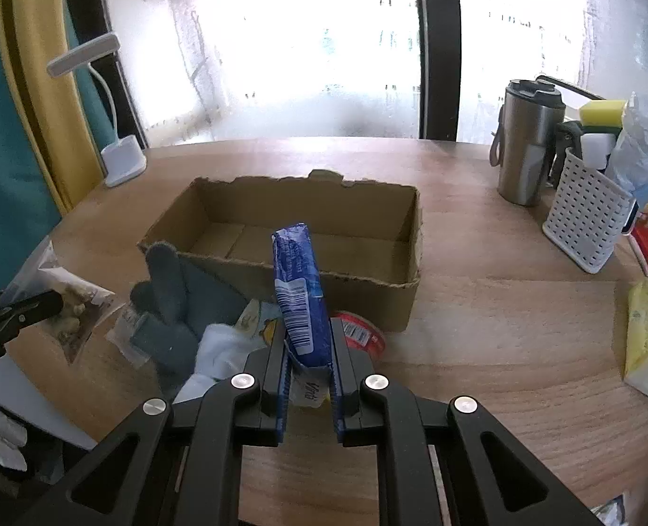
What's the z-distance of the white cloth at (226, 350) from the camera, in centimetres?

19.0 centimeters

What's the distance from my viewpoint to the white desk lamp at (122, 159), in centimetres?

50.2 centimeters

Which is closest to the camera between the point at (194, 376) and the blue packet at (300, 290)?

the blue packet at (300, 290)

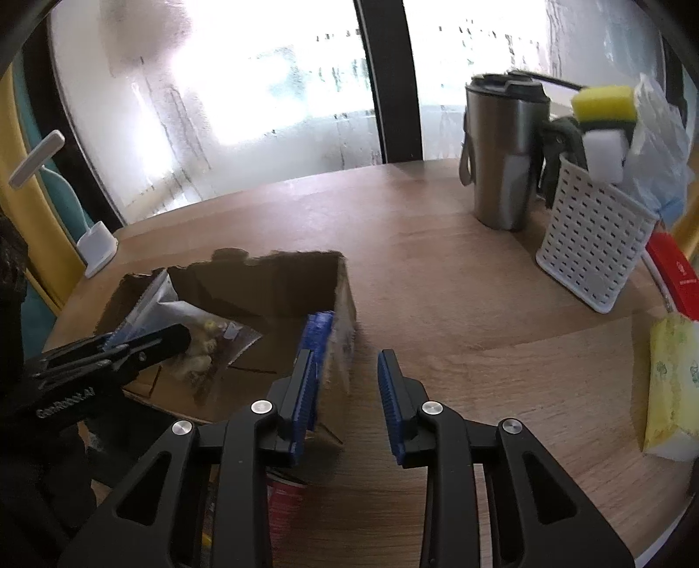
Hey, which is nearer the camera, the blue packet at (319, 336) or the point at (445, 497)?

the point at (445, 497)

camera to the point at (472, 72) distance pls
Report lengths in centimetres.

30.7 centimeters

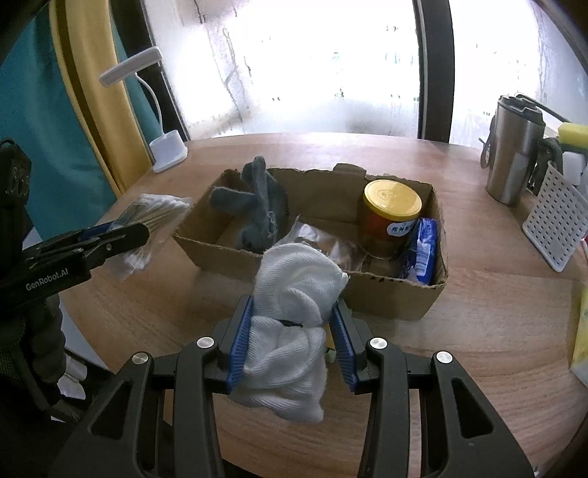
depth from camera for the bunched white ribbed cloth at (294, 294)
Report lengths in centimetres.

10.4 centimeters

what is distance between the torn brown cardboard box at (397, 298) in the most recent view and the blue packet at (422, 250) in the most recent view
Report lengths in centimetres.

4.2 centimeters

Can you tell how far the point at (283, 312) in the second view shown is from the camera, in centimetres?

23.2 centimeters

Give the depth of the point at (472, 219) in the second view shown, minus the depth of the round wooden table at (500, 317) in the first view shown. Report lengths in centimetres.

5.6 centimeters

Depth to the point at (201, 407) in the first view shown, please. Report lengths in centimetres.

6.6 centimeters

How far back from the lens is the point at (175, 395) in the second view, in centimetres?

20.0 centimeters

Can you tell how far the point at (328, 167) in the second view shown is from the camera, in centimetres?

50.7 centimeters

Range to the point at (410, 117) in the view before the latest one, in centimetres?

38.0 centimeters

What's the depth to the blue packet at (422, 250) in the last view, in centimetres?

15.8 centimeters

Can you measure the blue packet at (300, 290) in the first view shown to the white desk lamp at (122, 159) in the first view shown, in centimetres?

63.0 centimeters

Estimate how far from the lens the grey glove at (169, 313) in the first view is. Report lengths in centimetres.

20.7 centimeters

